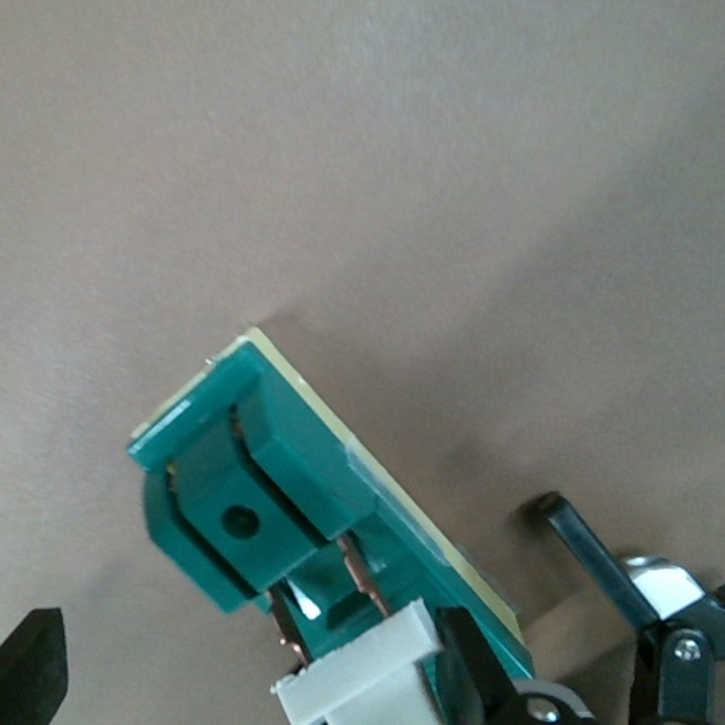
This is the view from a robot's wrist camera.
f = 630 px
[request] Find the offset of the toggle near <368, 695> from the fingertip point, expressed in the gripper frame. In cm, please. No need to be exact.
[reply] 3 centimetres to the right, 1 centimetre down, 2 centimetres back.
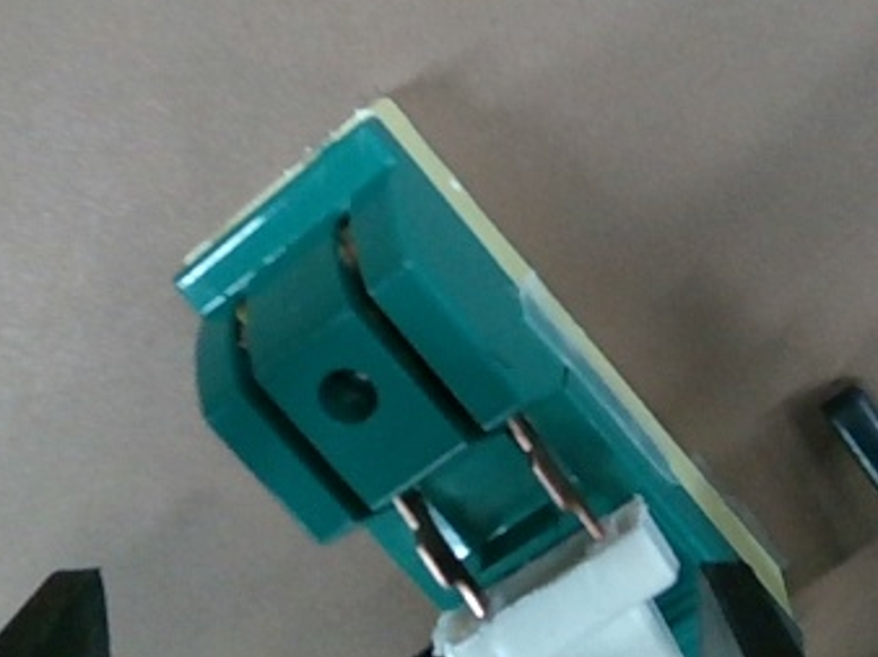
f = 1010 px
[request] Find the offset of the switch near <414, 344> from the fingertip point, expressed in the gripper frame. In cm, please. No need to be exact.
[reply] 0 centimetres to the right, 4 centimetres up, 2 centimetres back.
